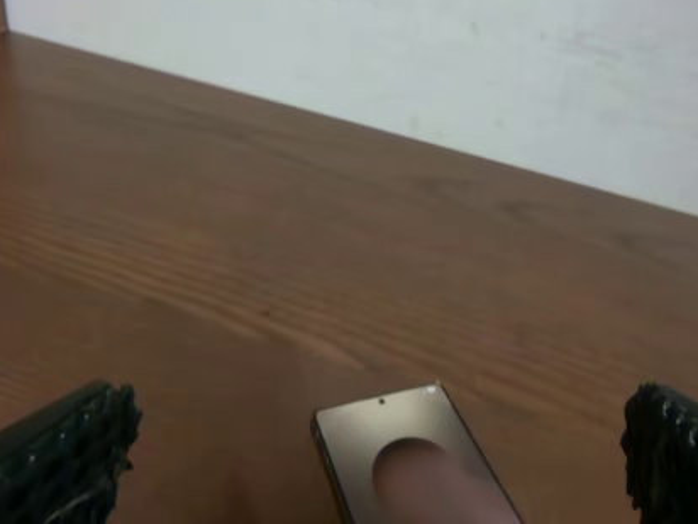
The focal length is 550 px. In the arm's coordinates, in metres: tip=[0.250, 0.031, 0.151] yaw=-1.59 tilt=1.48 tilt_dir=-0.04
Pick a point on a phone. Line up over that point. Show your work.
Phone: pixel (409, 472)
Spot straight below the gripper: below the picture
Offset right in the picture ≈ 0.046 m
Offset up in the picture ≈ 0.095 m
Picture right, in the arm's axes = (cos(yaw), sin(yaw)) = (cos(-1.59), sin(-1.59)) = (-0.019, -1.000)
Picture up, in the arm's axes = (-sin(yaw), cos(yaw)) = (1.000, -0.019)
Move = offset right · picture right + offset up · picture up = 0.046 · (-0.019, -1.000) + 0.095 · (1.000, -0.019) = (0.094, -0.048) m
Goal = tip + move = (0.250, 0.031) + (0.094, -0.048) = (0.344, -0.017) m
Distance to move = √(0.094² + (-0.048)²) = 0.106 m
Lined up before moving (within 0.02 m)? 0.106 ≥ 0.02, so no
